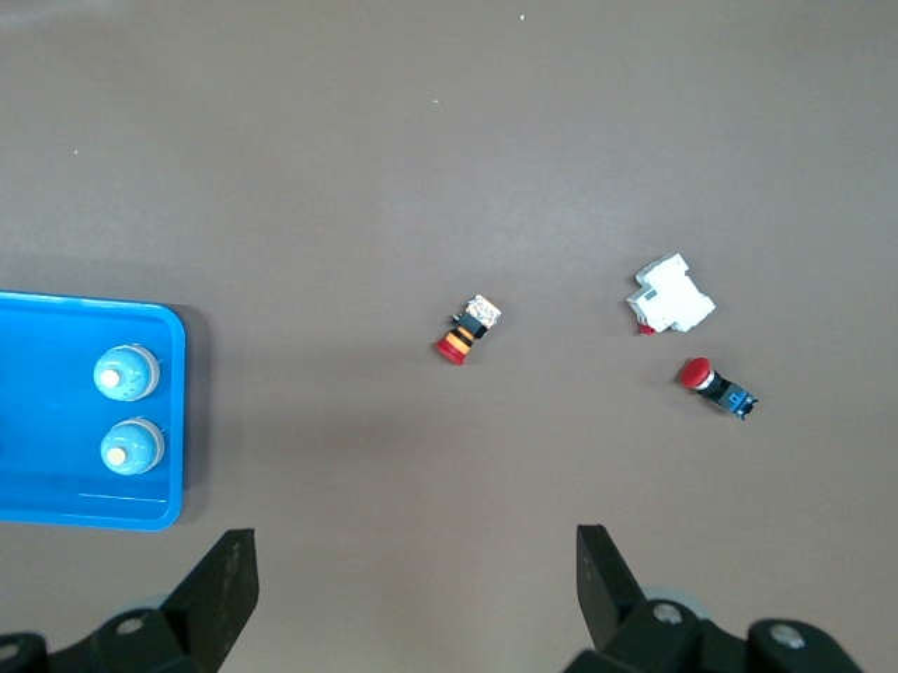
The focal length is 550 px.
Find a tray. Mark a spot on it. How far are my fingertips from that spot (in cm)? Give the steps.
Where the fingertips would meet: pixel (416, 536), depth ≈ 16.4 cm
Tray: pixel (58, 417), depth ≈ 63.4 cm
Forward = object depth − fingertip depth = 63.4 − 16.4 = 47.0 cm
Right of the fingertips ≈ -45.3 cm
Down from the fingertips ≈ 3.3 cm
Distance = √(forward² + right² + down²) = √(47.0² + (-45.3)² + 3.3²) = 65.4 cm
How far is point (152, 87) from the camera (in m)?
0.592
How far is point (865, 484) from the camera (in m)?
0.637
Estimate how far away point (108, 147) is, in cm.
60.0
